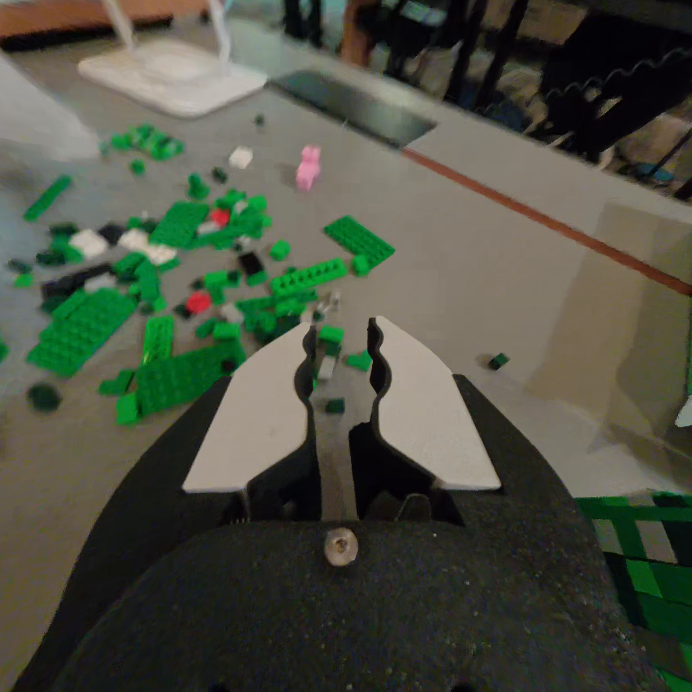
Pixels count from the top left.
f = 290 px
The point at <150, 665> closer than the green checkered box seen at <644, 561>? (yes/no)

Yes

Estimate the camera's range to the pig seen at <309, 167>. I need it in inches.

12.0 inches

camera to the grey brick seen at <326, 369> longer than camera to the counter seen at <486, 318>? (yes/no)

No

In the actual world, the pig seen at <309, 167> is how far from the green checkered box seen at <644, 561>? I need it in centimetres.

35.7 centimetres

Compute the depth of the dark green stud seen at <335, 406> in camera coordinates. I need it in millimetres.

182 millimetres

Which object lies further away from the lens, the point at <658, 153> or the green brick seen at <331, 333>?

The point at <658, 153>

